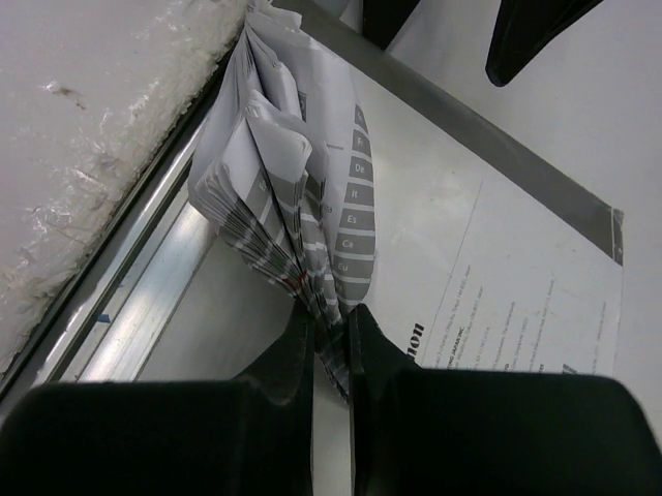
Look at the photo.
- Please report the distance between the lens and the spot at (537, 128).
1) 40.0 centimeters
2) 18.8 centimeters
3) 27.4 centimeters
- 3
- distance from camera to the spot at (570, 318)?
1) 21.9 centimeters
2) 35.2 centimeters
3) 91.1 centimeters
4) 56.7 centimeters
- 1
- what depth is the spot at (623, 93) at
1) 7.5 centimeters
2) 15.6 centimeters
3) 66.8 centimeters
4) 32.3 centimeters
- 4
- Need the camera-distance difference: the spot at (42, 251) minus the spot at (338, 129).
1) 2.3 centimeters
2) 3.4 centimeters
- 2
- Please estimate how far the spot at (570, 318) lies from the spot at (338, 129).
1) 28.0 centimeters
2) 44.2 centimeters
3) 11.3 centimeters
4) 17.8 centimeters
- 4
